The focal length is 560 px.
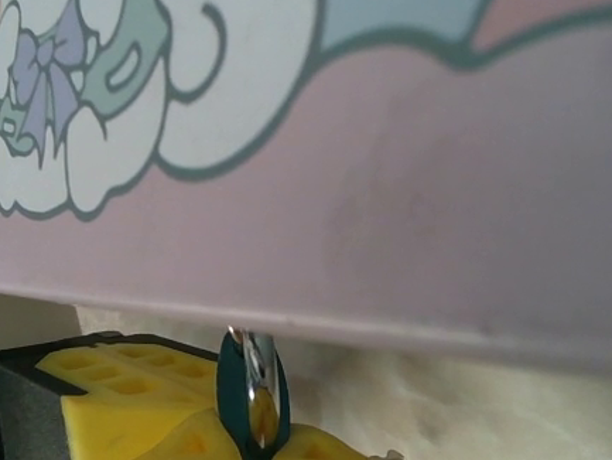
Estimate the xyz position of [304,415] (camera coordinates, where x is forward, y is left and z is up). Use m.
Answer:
(0.186, 0.001, -0.062)

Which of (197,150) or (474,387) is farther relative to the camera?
(474,387)

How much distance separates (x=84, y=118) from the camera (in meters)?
0.094

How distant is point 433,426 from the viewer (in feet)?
0.450

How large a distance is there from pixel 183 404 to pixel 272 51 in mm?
76

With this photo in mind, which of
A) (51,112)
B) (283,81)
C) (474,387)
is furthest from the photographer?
(474,387)

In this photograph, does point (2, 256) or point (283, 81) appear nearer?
point (283, 81)

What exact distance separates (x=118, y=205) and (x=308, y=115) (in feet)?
0.133

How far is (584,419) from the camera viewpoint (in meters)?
0.105

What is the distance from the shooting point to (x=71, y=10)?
9.9cm

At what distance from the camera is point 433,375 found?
138 millimetres

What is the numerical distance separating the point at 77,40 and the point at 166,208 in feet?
0.138

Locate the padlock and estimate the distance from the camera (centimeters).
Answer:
[252, 392], 8.7 centimeters

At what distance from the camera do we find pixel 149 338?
0.168m

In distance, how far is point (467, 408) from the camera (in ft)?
0.421

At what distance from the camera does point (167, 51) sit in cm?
7.9

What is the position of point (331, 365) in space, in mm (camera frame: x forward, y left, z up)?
(175, -8, -42)

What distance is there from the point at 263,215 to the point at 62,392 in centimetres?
7.3
